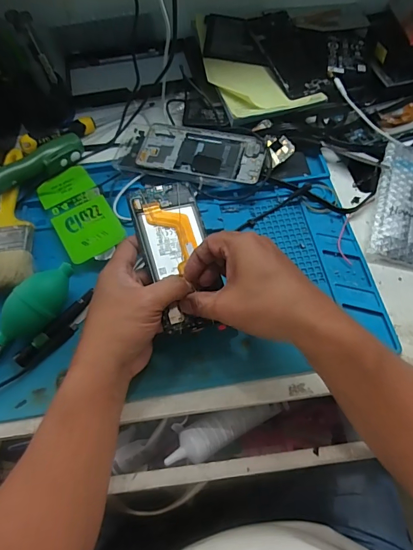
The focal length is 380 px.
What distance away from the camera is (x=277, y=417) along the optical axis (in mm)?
470

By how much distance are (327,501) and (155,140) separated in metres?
0.523

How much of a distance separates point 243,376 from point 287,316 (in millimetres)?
125

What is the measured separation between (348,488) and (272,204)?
0.378 m

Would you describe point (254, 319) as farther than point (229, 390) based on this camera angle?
No

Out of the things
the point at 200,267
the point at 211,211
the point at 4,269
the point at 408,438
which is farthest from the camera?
the point at 211,211

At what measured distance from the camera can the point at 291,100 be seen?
1.764 ft

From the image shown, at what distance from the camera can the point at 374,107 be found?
558 mm

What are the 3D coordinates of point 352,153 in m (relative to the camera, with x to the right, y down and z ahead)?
(0.192, -0.159, 0.504)

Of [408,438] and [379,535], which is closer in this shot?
[408,438]

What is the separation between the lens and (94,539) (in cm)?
32.9

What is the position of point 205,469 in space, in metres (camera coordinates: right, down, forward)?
(-0.001, 0.189, 0.373)

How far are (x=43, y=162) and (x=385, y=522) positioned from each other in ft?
2.041

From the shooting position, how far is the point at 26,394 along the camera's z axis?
15.30 inches

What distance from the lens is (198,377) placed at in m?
0.395

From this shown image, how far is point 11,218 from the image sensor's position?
471mm

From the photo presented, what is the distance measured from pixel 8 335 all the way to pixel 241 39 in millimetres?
518

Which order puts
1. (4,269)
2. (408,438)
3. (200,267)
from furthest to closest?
(4,269) > (200,267) > (408,438)

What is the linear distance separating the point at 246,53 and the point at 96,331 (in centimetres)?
47.4

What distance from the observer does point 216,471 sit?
1.220ft

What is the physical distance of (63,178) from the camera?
1.687 ft

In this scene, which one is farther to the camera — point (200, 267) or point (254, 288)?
point (200, 267)

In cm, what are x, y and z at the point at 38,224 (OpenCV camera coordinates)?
(-21.5, -6.4, 49.1)
